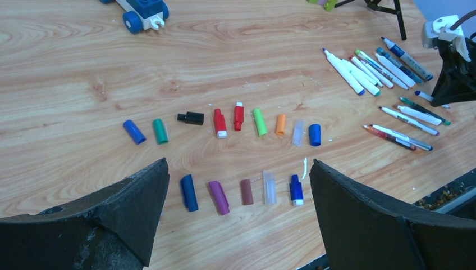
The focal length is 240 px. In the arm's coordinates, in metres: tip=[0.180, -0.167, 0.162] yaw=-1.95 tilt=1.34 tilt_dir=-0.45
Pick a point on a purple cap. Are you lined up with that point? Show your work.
Purple cap: at (215, 185)
Going straight down, the gripper lands at: (202, 206)
Offset right in the picture ~ 0.013 m
Offset up in the picture ~ 0.022 m
Picture right, in the arm's axes = (cos(yaw), sin(yaw)) = (cos(-1.95), sin(-1.95)) = (-0.370, -0.929)
Picture up, in the arm's axes = (-sin(yaw), cos(yaw)) = (0.929, -0.370)
Move = offset right * picture right + offset up * picture up = 0.013 * (-0.370, -0.929) + 0.022 * (0.929, -0.370) = (0.016, -0.020) m
Target = tip + move = (0.180, -0.167) + (0.016, -0.020) = (0.196, -0.187) m
Distance to move = sqrt(0.016**2 + (-0.020)**2) = 0.026 m
Lined up (within 0.02 m)? 0.026 >= 0.02, so no
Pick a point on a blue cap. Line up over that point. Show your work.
Blue cap: at (314, 127)
Going straight down, the gripper lands at: (202, 206)
Offset right in the picture ~ 0.157 m
Offset up in the picture ~ 0.120 m
Picture right, in the arm's axes = (cos(yaw), sin(yaw)) = (cos(-1.95), sin(-1.95)) = (-0.370, -0.929)
Picture up, in the arm's axes = (-sin(yaw), cos(yaw)) = (0.929, -0.370)
Move = offset right * picture right + offset up * picture up = 0.157 * (-0.370, -0.929) + 0.120 * (0.929, -0.370) = (0.053, -0.190) m
Target = tip + move = (0.180, -0.167) + (0.053, -0.190) = (0.233, -0.357) m
Distance to move = sqrt(0.053**2 + (-0.190)**2) = 0.197 m
Lined up before the move (within 0.02 m)? 0.197 >= 0.02, so no
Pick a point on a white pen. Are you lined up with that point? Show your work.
White pen: at (402, 117)
Going straight down, the gripper lands at: (202, 206)
Offset right in the picture ~ 0.351 m
Offset up in the picture ~ 0.175 m
Picture right, in the arm's axes = (cos(yaw), sin(yaw)) = (cos(-1.95), sin(-1.95)) = (-0.370, -0.929)
Picture up, in the arm's axes = (-sin(yaw), cos(yaw)) = (0.929, -0.370)
Move = offset right * picture right + offset up * picture up = 0.351 * (-0.370, -0.929) + 0.175 * (0.929, -0.370) = (0.033, -0.391) m
Target = tip + move = (0.180, -0.167) + (0.033, -0.391) = (0.213, -0.558) m
Distance to move = sqrt(0.033**2 + (-0.391)**2) = 0.392 m
Lined up (within 0.02 m)? 0.392 >= 0.02, so no
